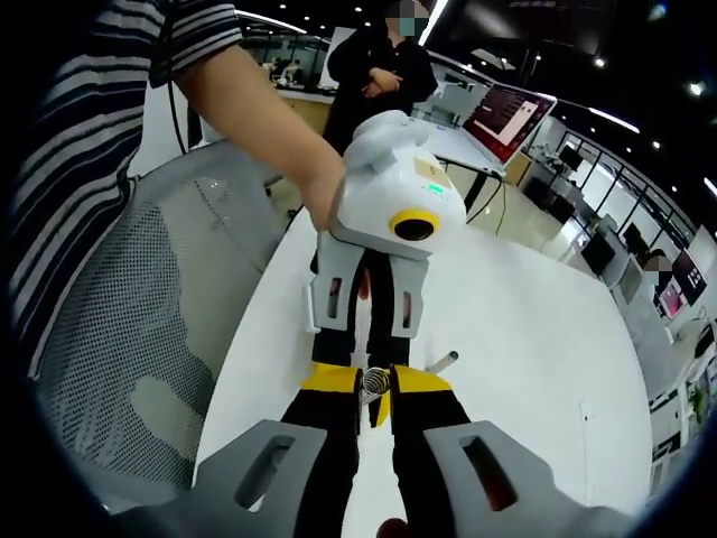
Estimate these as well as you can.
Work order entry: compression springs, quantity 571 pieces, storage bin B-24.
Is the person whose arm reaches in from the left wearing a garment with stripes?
Yes, that person is wearing a striped garment.
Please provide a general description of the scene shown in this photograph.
The photograph shows a white table in a brightly lit, open office, seen through a wide-angle lens. A gripper in the foreground holds a small metal coil, while a person's hand rests on a white device across the table. A mesh chair stands beside the table, and screens and other people are visible in the background.
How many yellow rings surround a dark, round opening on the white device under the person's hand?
One ring.
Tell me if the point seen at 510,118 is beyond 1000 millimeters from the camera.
nope
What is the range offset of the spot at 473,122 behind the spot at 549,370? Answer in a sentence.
The camera's distance to the spot at 473,122 is greater than its distance to the spot at 549,370 by 312 millimeters.
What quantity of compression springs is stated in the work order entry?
The stated quantity is 571 pieces.
